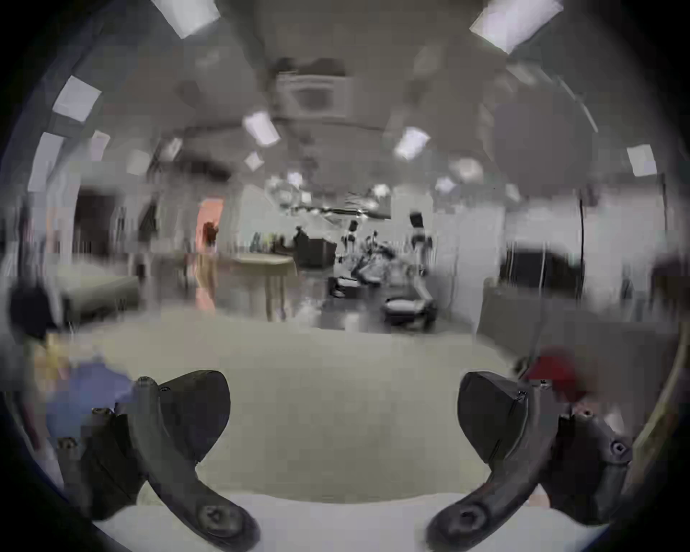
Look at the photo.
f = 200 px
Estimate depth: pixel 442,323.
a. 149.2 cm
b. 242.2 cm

b. 242.2 cm

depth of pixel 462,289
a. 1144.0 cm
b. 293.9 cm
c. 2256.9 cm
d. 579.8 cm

b. 293.9 cm

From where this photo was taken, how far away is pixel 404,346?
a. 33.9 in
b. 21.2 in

a. 33.9 in

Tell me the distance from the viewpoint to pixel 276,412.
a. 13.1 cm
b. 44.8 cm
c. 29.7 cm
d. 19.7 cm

b. 44.8 cm

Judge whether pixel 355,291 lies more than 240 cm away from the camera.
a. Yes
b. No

a. Yes

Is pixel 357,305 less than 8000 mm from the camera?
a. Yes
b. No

a. Yes

